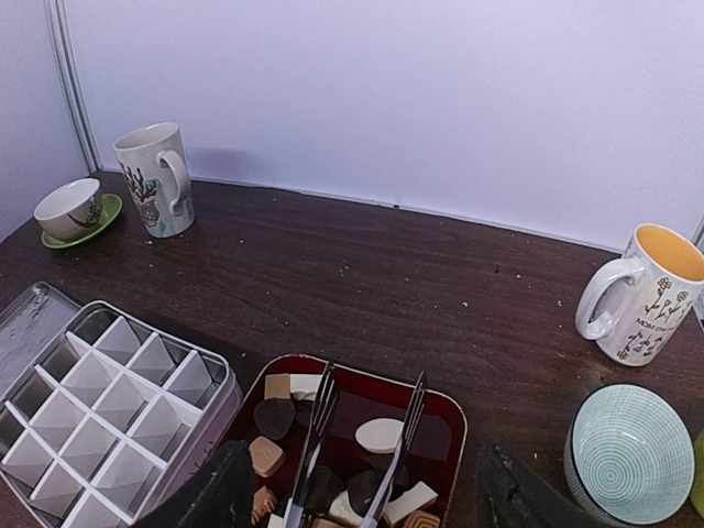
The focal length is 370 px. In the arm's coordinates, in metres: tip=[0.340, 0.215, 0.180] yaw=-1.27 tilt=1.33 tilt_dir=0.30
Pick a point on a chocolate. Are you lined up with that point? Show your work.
Chocolate: pixel (275, 415)
Where the gripper would land if it went straight down: below the image
Error right in the image ≈ -0.066 m
Error up in the image ≈ 0.094 m
Image right, in the arm's axes = (cos(yaw), sin(yaw)) = (cos(-1.27), sin(-1.27)) = (0.296, -0.955)
Image up, in the arm's axes = (-sin(yaw), cos(yaw)) = (0.955, 0.296)
Move = error right × image right + error up × image up = -0.066 × (0.296, -0.955) + 0.094 × (0.955, 0.296) = (0.070, 0.091) m
New position = tip + move = (0.340, 0.215) + (0.070, 0.091) = (0.410, 0.306) m
Distance to move = √(0.070² + 0.091²) = 0.115 m
Lined up (within 0.02 m)? 0.115 ≥ 0.02, so no
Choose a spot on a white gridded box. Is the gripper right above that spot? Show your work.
White gridded box: pixel (121, 407)
Where the gripper would land if it went straight down: below the image
Error right in the image ≈ -0.190 m
Error up in the image ≈ 0.079 m
Image right, in the arm's axes = (cos(yaw), sin(yaw)) = (cos(-1.27), sin(-1.27)) = (0.296, -0.955)
Image up, in the arm's axes = (-sin(yaw), cos(yaw)) = (0.955, 0.296)
Move = error right × image right + error up × image up = -0.190 × (0.296, -0.955) + 0.079 × (0.955, 0.296) = (0.019, 0.205) m
New position = tip + move = (0.340, 0.215) + (0.019, 0.205) = (0.359, 0.420) m
Distance to move = √(0.019² + 0.205²) = 0.206 m
Lined up (within 0.02 m)? 0.206 ≥ 0.02, so no
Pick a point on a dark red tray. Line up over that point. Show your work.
Dark red tray: pixel (370, 396)
Where the gripper would land if it went straight down: below the image
Error right in the image ≈ 0.004 m
Error up in the image ≈ 0.122 m
Image right, in the arm's axes = (cos(yaw), sin(yaw)) = (cos(-1.27), sin(-1.27)) = (0.296, -0.955)
Image up, in the arm's axes = (-sin(yaw), cos(yaw)) = (0.955, 0.296)
Move = error right × image right + error up × image up = 0.004 × (0.296, -0.955) + 0.122 × (0.955, 0.296) = (0.118, 0.032) m
New position = tip + move = (0.340, 0.215) + (0.118, 0.032) = (0.458, 0.247) m
Distance to move = √(0.118² + 0.032²) = 0.122 m
Lined up before the move (within 0.02 m)? 0.122 ≥ 0.02, so no
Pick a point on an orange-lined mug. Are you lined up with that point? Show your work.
Orange-lined mug: pixel (641, 294)
Where the gripper would land if it went straight down: below the image
Error right in the image ≈ 0.241 m
Error up in the image ≈ 0.144 m
Image right, in the arm's axes = (cos(yaw), sin(yaw)) = (cos(-1.27), sin(-1.27)) = (0.296, -0.955)
Image up, in the arm's axes = (-sin(yaw), cos(yaw)) = (0.955, 0.296)
Move = error right × image right + error up × image up = 0.241 × (0.296, -0.955) + 0.144 × (0.955, 0.296) = (0.209, -0.188) m
New position = tip + move = (0.340, 0.215) + (0.209, -0.188) = (0.549, 0.027) m
Distance to move = √(0.209² + (-0.188)²) = 0.281 m
Lined up (within 0.02 m)? 0.281 ≥ 0.02, so no
